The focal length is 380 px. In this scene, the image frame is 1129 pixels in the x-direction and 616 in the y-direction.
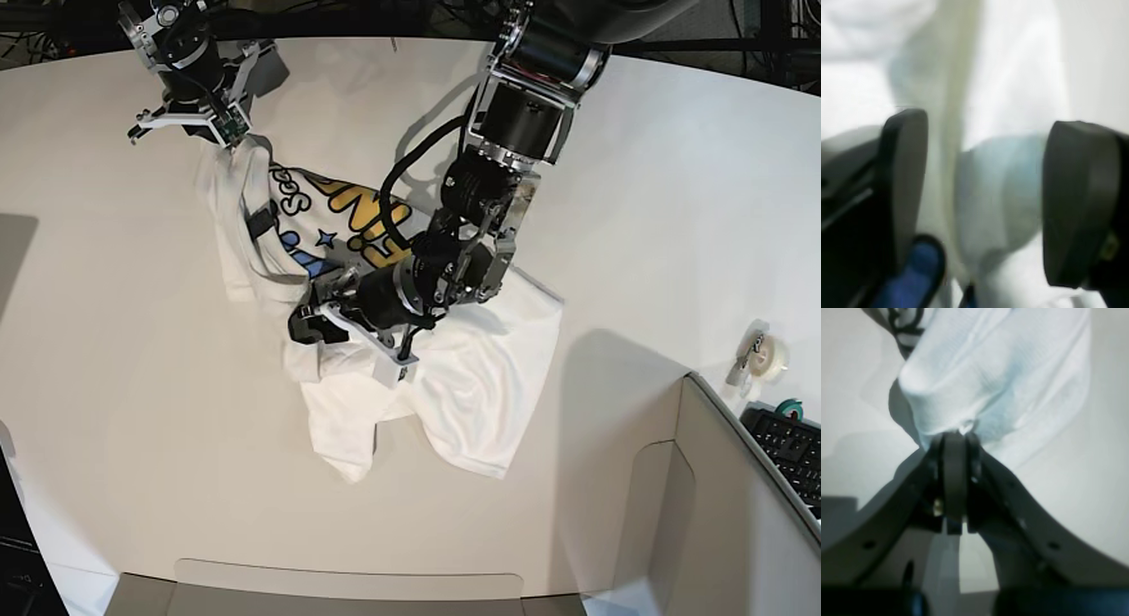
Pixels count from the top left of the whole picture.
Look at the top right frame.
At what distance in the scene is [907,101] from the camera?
13.1cm

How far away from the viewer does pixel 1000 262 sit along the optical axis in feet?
0.414

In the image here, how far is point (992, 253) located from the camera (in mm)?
127

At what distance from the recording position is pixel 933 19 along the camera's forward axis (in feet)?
0.440

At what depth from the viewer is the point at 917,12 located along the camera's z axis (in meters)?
0.130

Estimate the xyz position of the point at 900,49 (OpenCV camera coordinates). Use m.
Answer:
(-0.024, -0.034, 0.129)

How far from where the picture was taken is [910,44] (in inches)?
5.14

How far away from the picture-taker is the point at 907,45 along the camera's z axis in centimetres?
13.0

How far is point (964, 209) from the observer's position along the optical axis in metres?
0.129

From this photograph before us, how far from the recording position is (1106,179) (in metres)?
0.081
